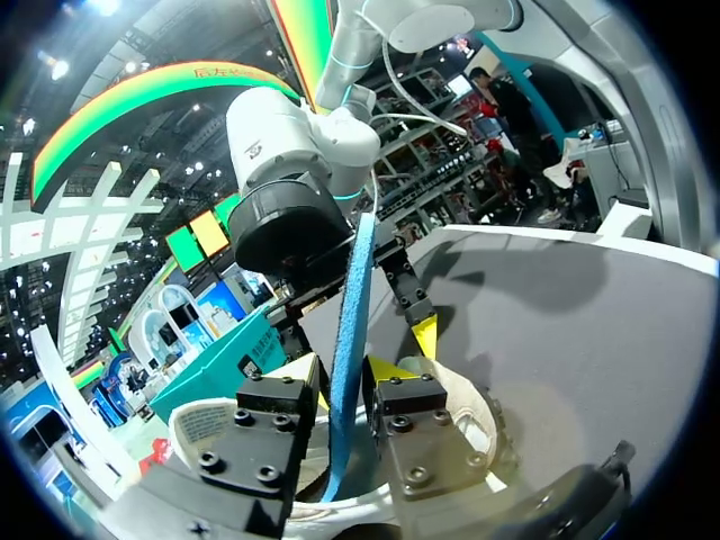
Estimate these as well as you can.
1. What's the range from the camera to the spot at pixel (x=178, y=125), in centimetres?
326 centimetres
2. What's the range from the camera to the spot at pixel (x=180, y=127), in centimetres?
335 centimetres
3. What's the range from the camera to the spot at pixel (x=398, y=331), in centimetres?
39 centimetres
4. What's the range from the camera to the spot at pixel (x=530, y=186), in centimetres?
218 centimetres
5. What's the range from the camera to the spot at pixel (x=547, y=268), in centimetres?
25 centimetres
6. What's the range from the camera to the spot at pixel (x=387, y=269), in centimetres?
18 centimetres
